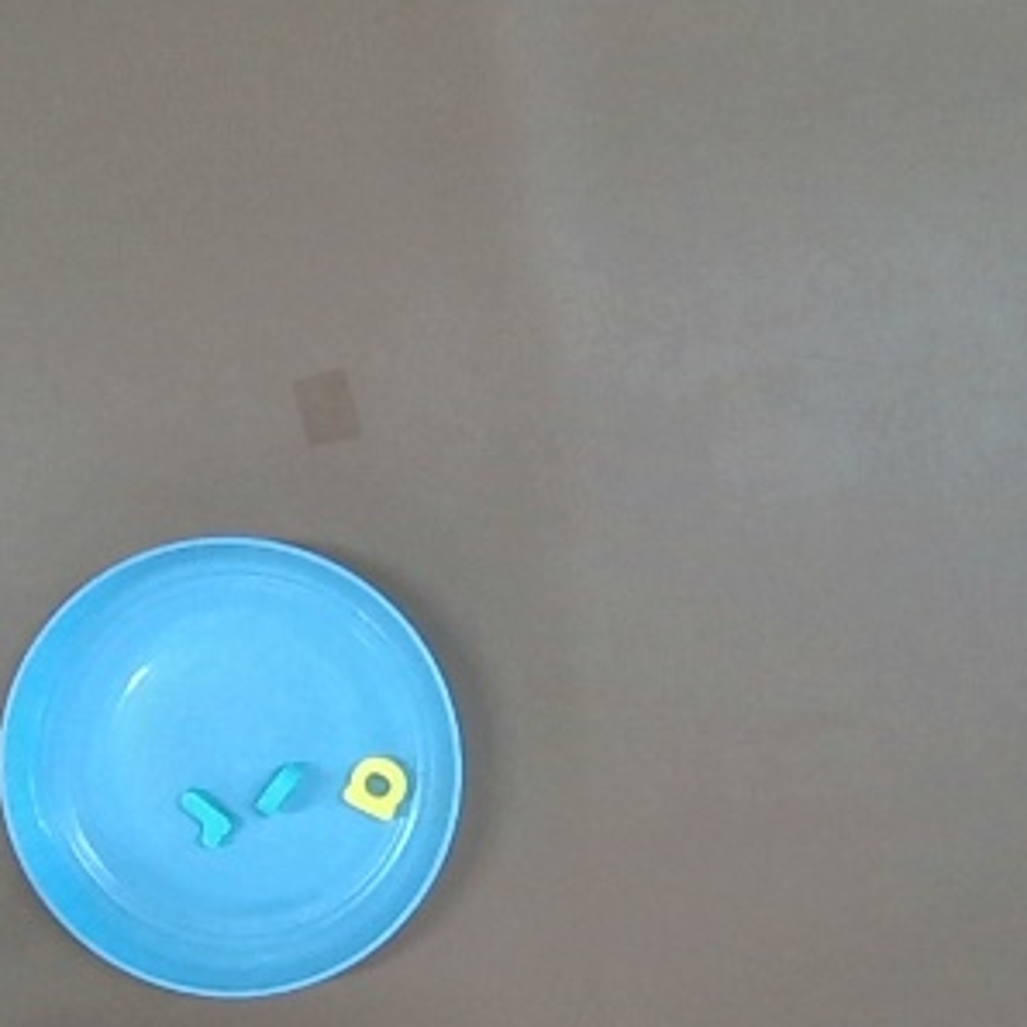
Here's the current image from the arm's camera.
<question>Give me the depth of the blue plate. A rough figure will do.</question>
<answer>roughly 0.59 metres</answer>
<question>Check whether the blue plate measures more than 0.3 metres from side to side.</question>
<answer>nope</answer>
